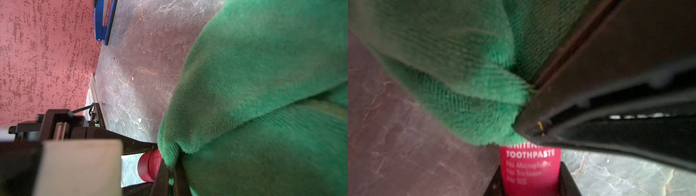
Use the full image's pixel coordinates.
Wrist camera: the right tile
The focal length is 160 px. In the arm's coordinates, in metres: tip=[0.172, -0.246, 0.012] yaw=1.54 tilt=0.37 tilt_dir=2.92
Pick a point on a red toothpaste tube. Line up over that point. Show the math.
Red toothpaste tube: pixel (528, 161)
Going straight down, the gripper lands at: (532, 170)
Error right in the picture: about -0.003 m
Error up in the picture: about 0.019 m
Picture right, in the arm's axes = (cos(yaw), sin(yaw)) = (cos(1.54), sin(1.54)) = (0.031, 1.000)
Picture up, in the arm's axes = (-sin(yaw), cos(yaw)) = (-1.000, 0.031)
Move = error right * picture right + error up * picture up = -0.003 * (0.031, 1.000) + 0.019 * (-1.000, 0.031) = (-0.019, -0.002) m
New position = tip + move = (0.172, -0.246) + (-0.019, -0.002) = (0.153, -0.248) m
Length of the move = sqrt((-0.019)^2 + (-0.002)^2) = 0.019 m
Lined up before moving (within 0.02 m)? 0.019 < 0.02, so yes
